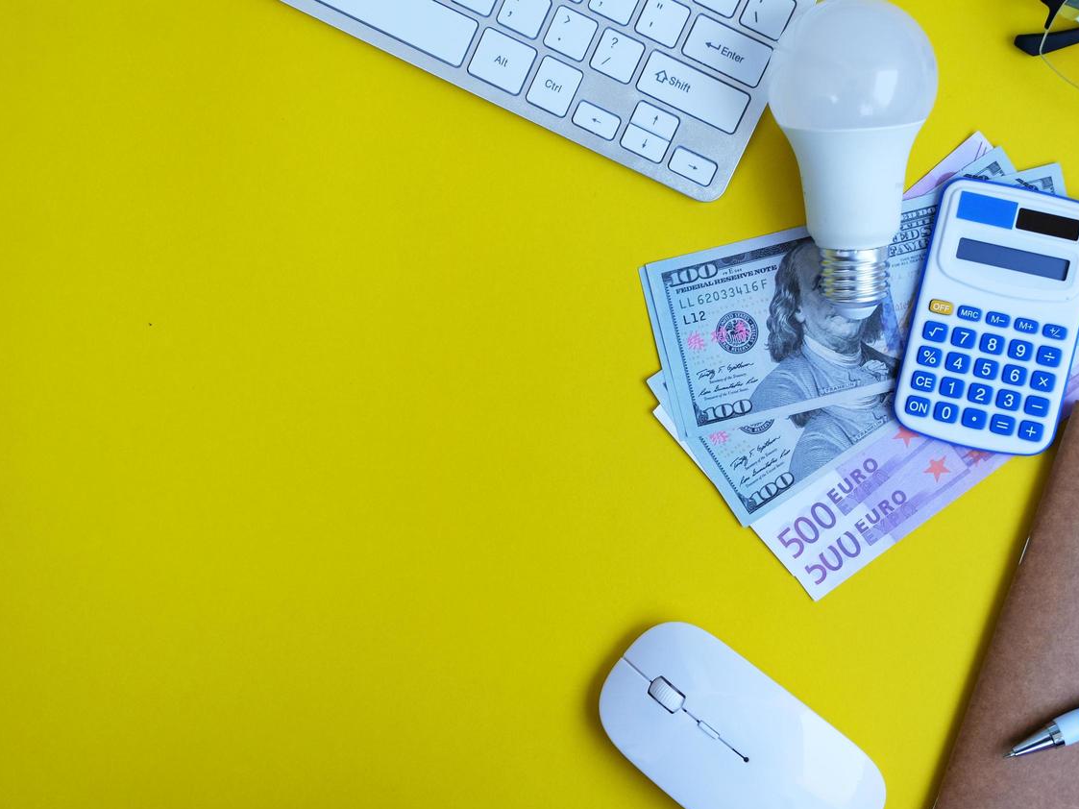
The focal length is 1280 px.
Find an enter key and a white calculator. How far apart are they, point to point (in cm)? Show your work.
Enter key: at (726, 51), depth: about 45.6 cm
White calculator: at (996, 318), depth: about 46.1 cm
Offset in the image plane: about 13.6 cm
Depth offset = 46.1 - 45.6 = 0.5 cm
Distance = sqrt(offset in the image plane^2 + depth offset^2) = sqrt(13.6^2 + 0.5^2) = 13.6 cm
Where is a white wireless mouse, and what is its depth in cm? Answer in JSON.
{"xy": [740, 751], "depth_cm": 45.4}
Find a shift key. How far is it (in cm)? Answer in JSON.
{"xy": [693, 92], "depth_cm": 45.9}
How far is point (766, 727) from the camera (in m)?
0.45
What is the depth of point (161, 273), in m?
0.47
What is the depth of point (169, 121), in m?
0.47
